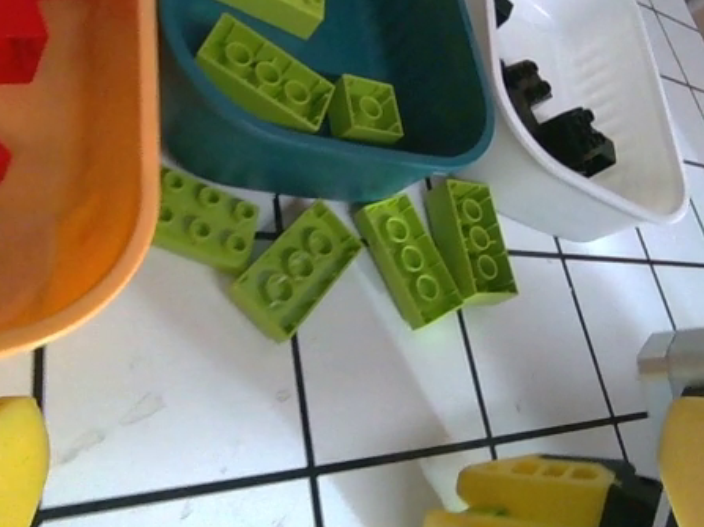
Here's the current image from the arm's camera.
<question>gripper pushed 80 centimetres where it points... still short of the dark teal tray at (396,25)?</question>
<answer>No</answer>
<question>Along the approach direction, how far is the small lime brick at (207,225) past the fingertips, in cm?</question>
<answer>15.2 centimetres</answer>
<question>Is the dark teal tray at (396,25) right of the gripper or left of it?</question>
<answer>Right</answer>
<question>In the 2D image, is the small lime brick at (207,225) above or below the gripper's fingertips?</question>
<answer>Above</answer>
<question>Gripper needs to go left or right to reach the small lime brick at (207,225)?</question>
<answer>Left</answer>
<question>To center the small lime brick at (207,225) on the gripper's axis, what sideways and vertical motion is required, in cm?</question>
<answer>Left 5.7 centimetres, then down 4.8 centimetres</answer>
